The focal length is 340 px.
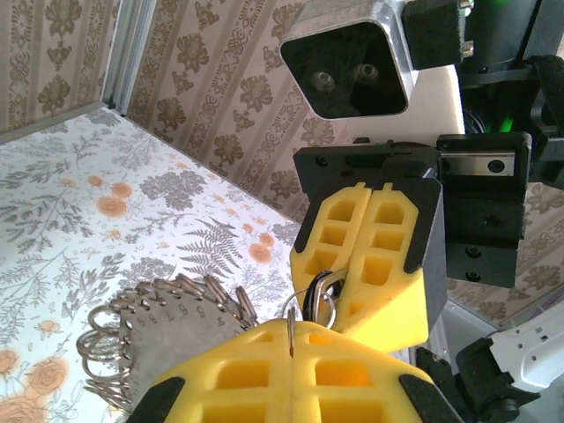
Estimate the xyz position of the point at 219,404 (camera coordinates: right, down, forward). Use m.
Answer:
(-0.011, 0.033, 0.059)

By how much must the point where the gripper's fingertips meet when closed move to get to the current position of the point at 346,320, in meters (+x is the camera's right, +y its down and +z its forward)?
(0.018, 0.001, 0.018)

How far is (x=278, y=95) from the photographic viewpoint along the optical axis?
2.134 ft

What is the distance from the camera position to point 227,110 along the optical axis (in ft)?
2.260

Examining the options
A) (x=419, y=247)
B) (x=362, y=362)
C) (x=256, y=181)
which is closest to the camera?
(x=362, y=362)

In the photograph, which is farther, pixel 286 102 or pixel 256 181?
pixel 256 181

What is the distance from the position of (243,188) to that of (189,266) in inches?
12.41

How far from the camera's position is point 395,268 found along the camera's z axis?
0.114 metres

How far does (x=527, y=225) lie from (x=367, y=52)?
28.31 inches

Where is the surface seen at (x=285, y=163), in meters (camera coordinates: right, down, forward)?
(0.000, -0.101, 0.718)

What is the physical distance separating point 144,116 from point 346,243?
726mm

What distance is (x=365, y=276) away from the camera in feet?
0.395

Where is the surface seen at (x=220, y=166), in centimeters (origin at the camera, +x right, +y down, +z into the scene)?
(-14.2, -9.9, 75.9)

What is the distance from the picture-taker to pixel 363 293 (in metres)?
0.114

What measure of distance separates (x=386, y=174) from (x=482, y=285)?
76.3cm

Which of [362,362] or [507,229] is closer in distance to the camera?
[362,362]

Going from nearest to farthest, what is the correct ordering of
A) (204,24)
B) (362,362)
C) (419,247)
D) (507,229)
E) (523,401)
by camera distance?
(362,362) → (419,247) → (507,229) → (523,401) → (204,24)

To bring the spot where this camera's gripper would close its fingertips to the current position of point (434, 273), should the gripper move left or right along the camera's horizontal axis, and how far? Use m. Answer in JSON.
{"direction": "right", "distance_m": 0.052}

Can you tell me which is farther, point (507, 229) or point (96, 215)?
point (96, 215)

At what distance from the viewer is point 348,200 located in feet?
0.451

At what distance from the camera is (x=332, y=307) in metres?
0.113

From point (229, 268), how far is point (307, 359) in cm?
46.6

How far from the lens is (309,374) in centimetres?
6.5

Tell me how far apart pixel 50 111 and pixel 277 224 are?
1.459 ft

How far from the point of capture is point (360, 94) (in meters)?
0.129

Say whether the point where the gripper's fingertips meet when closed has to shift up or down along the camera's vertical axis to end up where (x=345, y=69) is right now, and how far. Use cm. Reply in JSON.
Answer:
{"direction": "up", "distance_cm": 8.6}

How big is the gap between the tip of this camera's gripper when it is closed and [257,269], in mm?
464
